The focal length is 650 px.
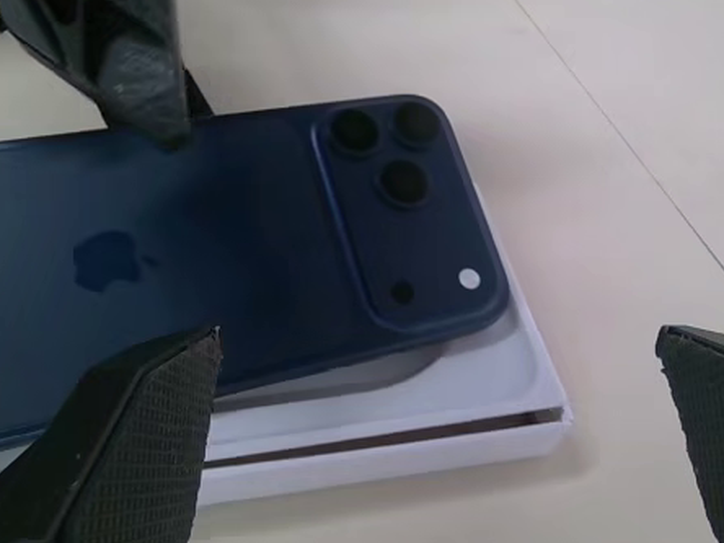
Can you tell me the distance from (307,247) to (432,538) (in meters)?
0.082

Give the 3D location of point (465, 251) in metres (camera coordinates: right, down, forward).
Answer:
(0.030, -0.006, 0.185)

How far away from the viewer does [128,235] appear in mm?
161

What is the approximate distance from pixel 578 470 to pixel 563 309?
0.057 metres

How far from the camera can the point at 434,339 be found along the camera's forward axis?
17.1 centimetres

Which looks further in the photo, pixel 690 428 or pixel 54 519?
pixel 690 428

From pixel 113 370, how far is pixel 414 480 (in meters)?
0.106

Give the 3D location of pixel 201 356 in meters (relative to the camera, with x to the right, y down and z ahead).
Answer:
(-0.023, 0.012, 0.092)

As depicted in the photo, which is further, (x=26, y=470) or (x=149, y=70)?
(x=149, y=70)

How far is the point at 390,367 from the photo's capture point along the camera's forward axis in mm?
172

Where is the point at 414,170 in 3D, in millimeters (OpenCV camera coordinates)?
(16, -30, 194)

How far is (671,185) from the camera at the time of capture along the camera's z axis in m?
0.255

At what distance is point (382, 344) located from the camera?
166 millimetres

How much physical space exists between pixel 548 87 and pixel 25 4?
232mm

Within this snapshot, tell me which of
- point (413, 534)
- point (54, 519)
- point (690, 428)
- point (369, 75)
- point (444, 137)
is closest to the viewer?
point (54, 519)

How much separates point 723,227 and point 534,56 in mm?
120

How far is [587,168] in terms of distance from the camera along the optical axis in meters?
0.256

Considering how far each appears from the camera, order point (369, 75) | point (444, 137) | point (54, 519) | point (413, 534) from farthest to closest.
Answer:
point (369, 75) > point (444, 137) > point (413, 534) > point (54, 519)

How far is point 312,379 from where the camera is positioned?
16.6 cm

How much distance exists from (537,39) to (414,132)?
0.152 metres

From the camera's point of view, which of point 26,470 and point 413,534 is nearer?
point 26,470

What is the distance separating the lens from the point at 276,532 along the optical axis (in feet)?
0.500

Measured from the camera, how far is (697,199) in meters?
0.252
